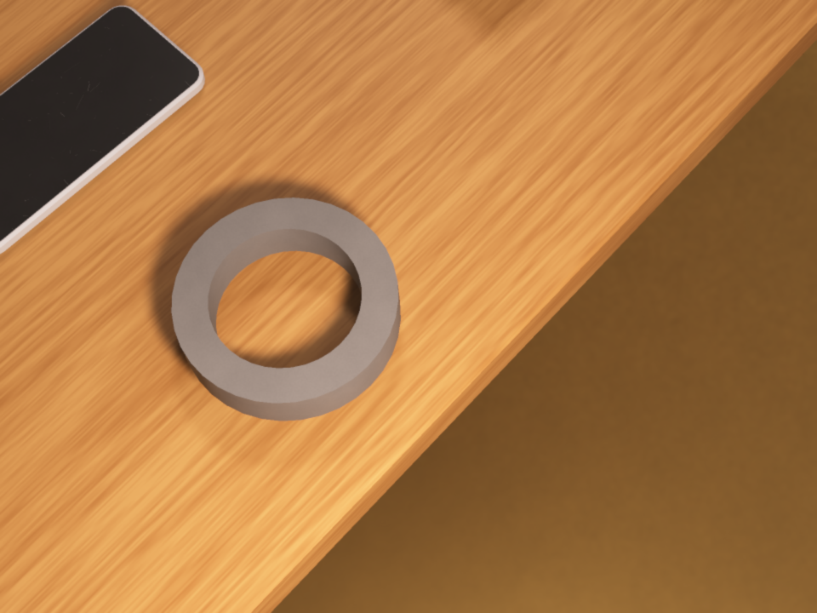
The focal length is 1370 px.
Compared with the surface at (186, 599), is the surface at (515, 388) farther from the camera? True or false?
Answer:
True
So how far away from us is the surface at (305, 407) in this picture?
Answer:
65.9 cm
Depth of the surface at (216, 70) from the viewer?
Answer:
76.4 cm
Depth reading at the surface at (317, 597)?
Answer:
153.1 cm
